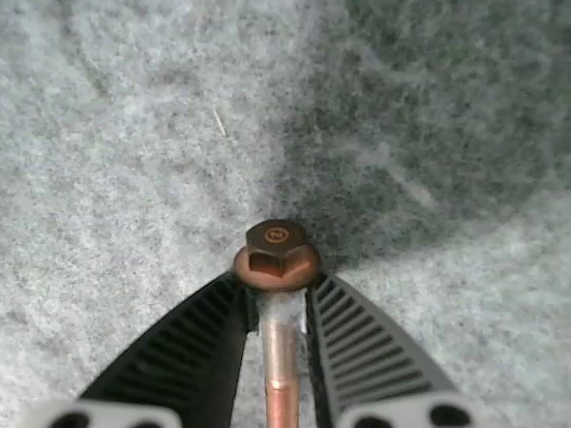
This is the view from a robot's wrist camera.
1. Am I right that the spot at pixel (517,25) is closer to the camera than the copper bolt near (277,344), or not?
yep
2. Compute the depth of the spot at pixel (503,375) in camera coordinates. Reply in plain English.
The camera is separated from the spot at pixel (503,375) by 12.6 cm.
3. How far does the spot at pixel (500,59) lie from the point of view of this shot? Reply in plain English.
Along the camera's viewing axis, the spot at pixel (500,59) is 8.9 cm out.
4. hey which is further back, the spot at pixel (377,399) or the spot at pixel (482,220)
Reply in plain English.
Of the spot at pixel (377,399) and the spot at pixel (482,220), the one farther from the camera is the spot at pixel (482,220).
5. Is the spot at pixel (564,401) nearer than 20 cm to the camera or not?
yep
